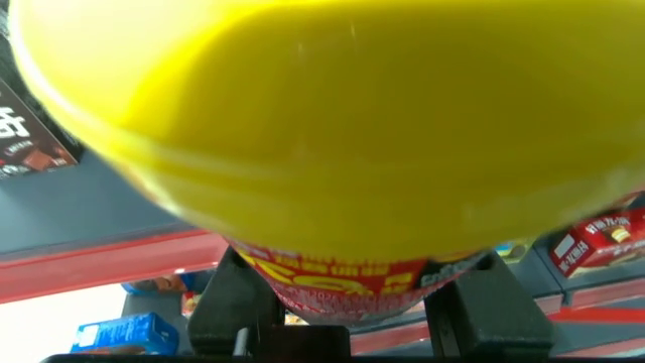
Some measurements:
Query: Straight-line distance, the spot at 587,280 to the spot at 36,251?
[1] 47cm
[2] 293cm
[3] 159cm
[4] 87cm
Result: 4
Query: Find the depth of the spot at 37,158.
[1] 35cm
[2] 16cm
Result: 1
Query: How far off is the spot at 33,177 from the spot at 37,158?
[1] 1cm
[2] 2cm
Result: 2
